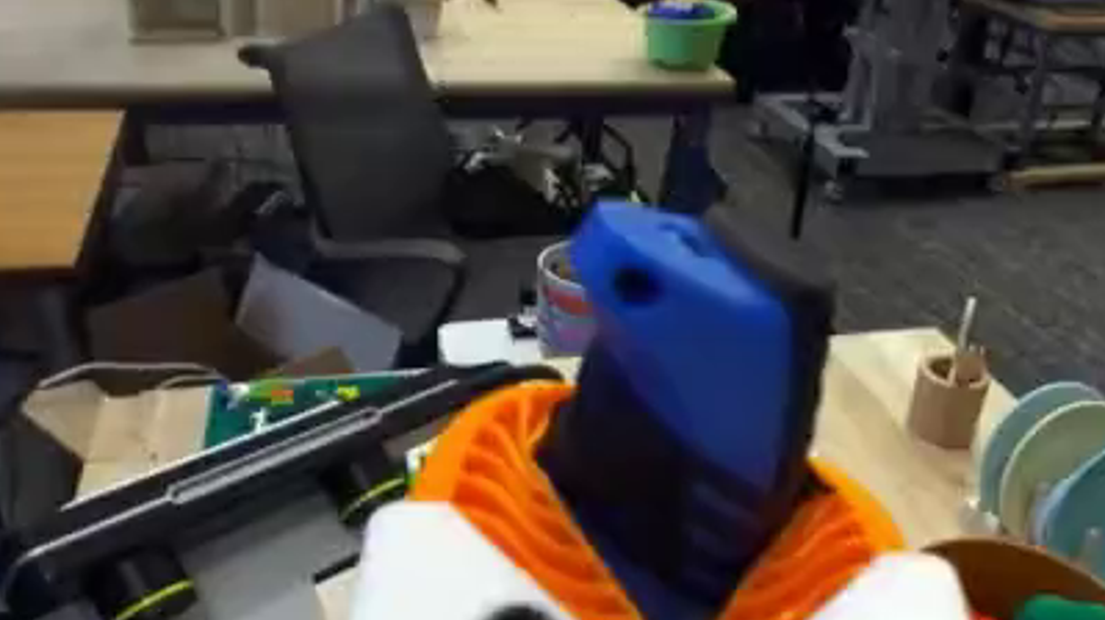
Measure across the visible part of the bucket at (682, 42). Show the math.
Physical span ≈ 17.3 cm
Edge pixels: (646, 33), (724, 33)
Span in pixels = 724 - 646 = 78 px
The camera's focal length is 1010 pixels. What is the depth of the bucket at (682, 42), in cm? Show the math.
Depth = focal length · physical span / span in pixels = 1010 · 17.3 / 78 = 224.0 cm
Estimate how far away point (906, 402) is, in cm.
90.3
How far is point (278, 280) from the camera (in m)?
1.058
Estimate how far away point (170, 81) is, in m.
1.836
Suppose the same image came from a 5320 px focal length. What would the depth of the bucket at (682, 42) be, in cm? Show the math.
Depth = focal length · physical span / span in pixels = 5320 · 17.3 / 78 = 1179.9 cm
